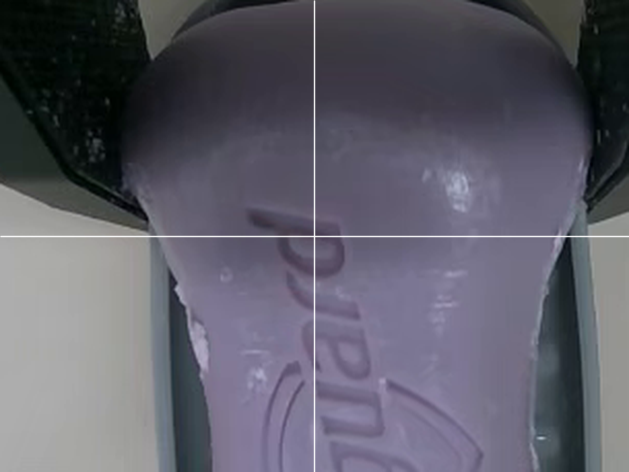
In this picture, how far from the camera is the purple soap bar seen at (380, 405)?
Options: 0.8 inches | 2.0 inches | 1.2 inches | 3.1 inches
3.1 inches
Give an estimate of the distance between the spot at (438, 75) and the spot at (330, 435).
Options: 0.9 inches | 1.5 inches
1.5 inches
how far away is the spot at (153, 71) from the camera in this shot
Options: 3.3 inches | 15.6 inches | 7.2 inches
3.3 inches
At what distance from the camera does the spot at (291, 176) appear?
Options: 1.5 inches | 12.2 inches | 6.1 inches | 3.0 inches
3.0 inches
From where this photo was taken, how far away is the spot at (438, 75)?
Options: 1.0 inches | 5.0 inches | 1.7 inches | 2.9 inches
2.9 inches
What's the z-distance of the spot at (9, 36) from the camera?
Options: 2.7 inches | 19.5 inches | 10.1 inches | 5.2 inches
2.7 inches
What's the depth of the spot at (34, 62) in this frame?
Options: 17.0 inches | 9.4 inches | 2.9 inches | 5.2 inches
2.9 inches
